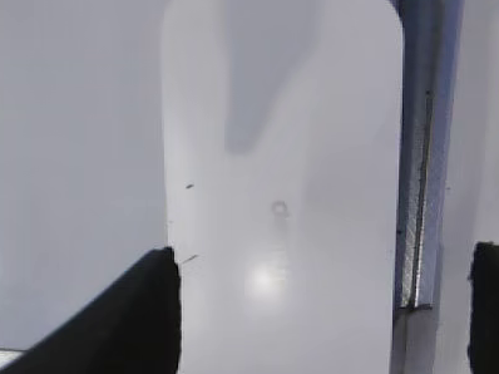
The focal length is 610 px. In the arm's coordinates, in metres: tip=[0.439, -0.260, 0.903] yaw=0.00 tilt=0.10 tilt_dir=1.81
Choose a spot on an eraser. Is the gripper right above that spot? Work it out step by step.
Eraser: at (285, 200)
Spot straight below the gripper: (322, 199)
Error right in the picture ≈ -0.010 m
Error up in the picture ≈ 0.000 m
Picture right, in the arm's axes = (cos(yaw), sin(yaw)) = (cos(0.00), sin(0.00)) = (1.000, 0.000)
Picture up, in the arm's axes = (-sin(yaw), cos(yaw)) = (0.000, 1.000)
Move = error right · picture right + error up · picture up = -0.010 · (1.000, 0.000) + 0.000 · (0.000, 1.000) = (-0.010, 0.000) m
Goal = tip + move = (0.439, -0.260) + (-0.010, 0.000) = (0.429, -0.260) m
Length of the move = √((-0.010)² + 0.000²) = 0.010 m
Lined up (within 0.02 m)? 0.010 < 0.02, so yes
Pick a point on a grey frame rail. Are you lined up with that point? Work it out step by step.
Grey frame rail: at (424, 129)
Spot straight below the gripper: (322, 199)
Error right in the picture ≈ 0.031 m
Error up in the picture ≈ 0.011 m
Picture right, in the arm's axes = (cos(yaw), sin(yaw)) = (cos(0.00), sin(0.00)) = (1.000, 0.000)
Picture up, in the arm's axes = (-sin(yaw), cos(yaw)) = (0.000, 1.000)
Move = error right · picture right + error up · picture up = 0.031 · (1.000, 0.000) + 0.011 · (0.000, 1.000) = (0.031, 0.011) m
Goal = tip + move = (0.439, -0.260) + (0.031, 0.011) = (0.470, -0.249) m
Length of the move = √(0.031² + 0.011²) = 0.033 m
Lined up (within 0.02 m)? 0.033 ≥ 0.02, so no
